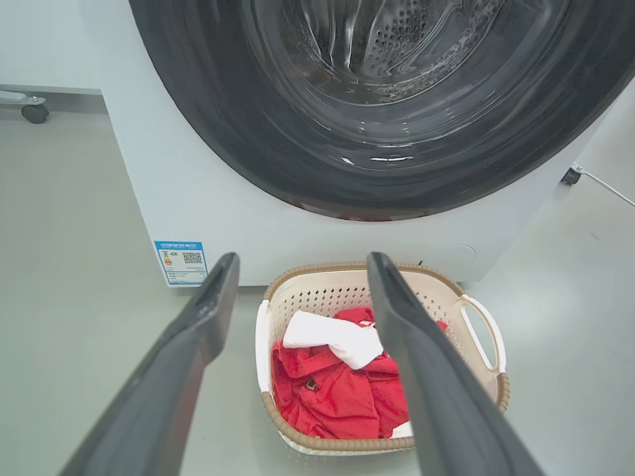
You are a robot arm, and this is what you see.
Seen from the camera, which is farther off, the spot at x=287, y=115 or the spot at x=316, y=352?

the spot at x=316, y=352

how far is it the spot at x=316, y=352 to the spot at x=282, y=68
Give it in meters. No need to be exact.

0.36 meters

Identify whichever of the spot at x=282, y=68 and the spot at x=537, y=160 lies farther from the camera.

the spot at x=537, y=160

